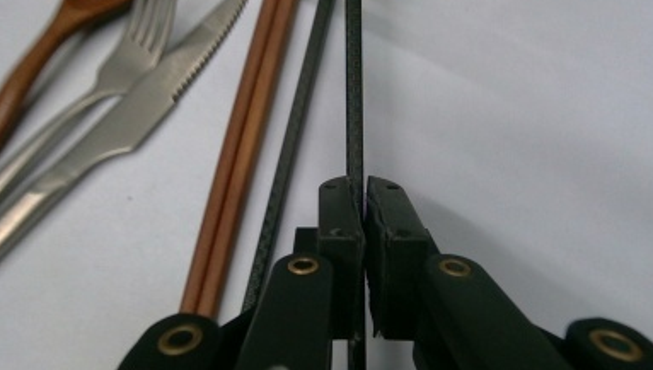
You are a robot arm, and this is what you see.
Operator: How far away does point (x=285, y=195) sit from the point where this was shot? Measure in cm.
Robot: Maybe 13.1 centimetres.
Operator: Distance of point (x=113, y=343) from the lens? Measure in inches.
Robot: It's about 4.7 inches away.
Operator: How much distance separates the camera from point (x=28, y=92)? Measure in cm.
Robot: Somewhere near 15.0 centimetres.
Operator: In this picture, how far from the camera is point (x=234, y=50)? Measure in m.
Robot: 0.154 metres, roughly.
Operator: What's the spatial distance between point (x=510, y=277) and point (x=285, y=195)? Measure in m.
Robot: My estimate is 0.077 metres.
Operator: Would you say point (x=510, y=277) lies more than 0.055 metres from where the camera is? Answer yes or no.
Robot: yes
